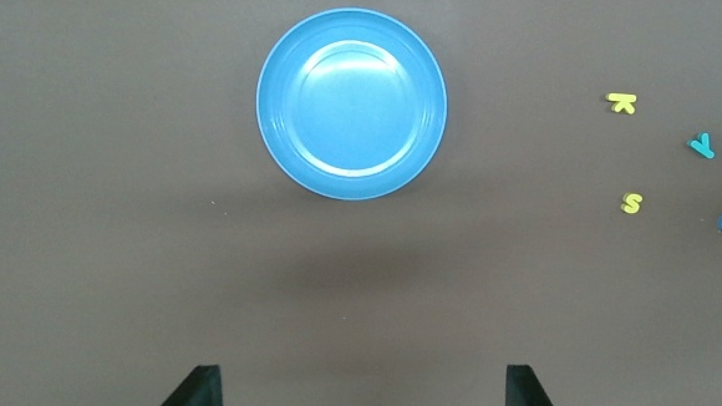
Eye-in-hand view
- the blue plate seen at column 351, row 97 depth estimate: 516 mm
- the blue plate seen at column 351, row 97 width, estimated: 197 mm
